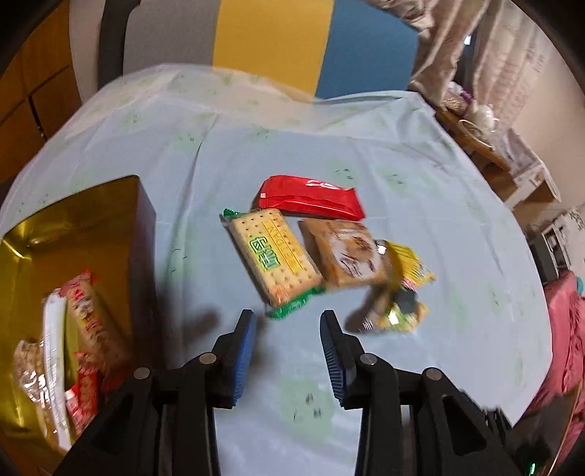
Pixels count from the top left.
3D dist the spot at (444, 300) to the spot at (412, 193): 17.3 cm
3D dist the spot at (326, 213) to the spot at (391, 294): 10.5 cm
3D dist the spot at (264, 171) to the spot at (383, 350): 23.8 cm
